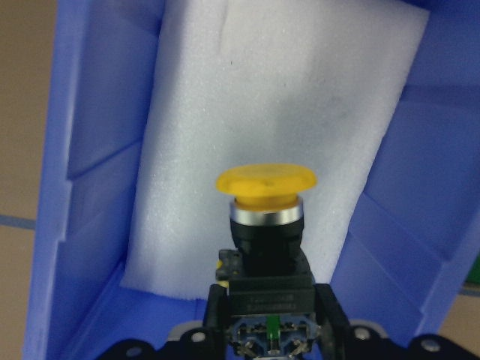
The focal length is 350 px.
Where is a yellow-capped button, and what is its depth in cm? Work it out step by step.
Pixel: (260, 187)
Endpoints: (217, 187), (311, 187)
Apparent size = 311 - 217 = 94 px
Physical size: about 4.1 cm
Depth = focal length * physical size / apparent size = 350 * 4.1 / 94 = 15.3 cm
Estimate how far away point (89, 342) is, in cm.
22.0
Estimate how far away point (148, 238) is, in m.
0.273
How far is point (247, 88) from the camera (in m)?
0.244
